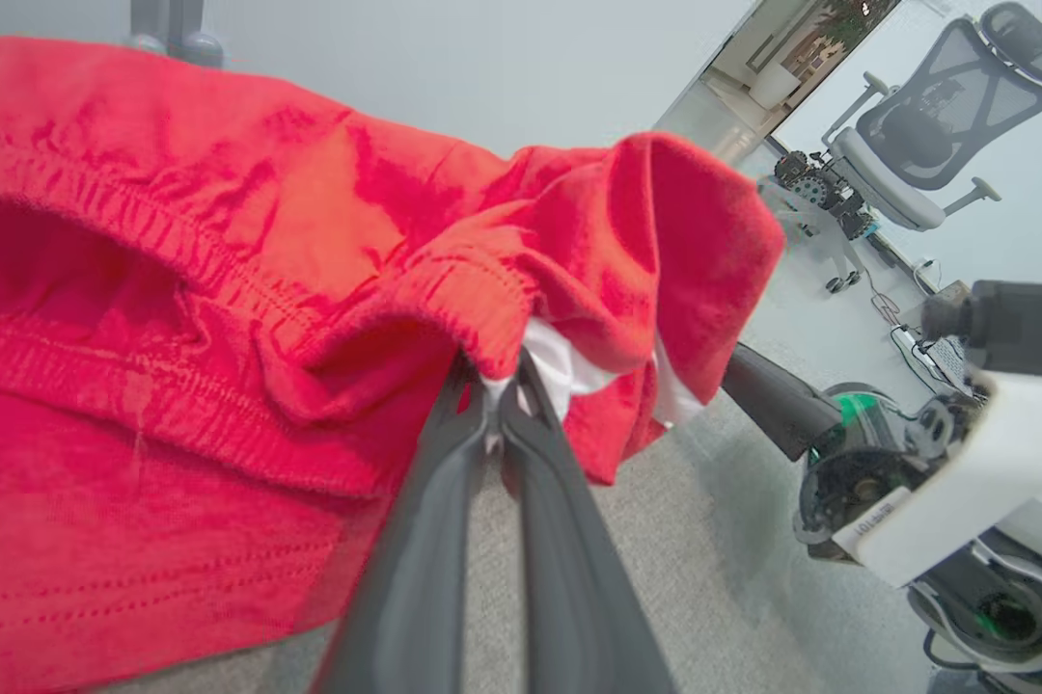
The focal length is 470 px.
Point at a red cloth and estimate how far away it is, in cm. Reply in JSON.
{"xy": [193, 261], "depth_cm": 11.1}
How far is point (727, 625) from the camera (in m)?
0.180
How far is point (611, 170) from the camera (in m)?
0.110
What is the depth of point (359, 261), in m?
0.150
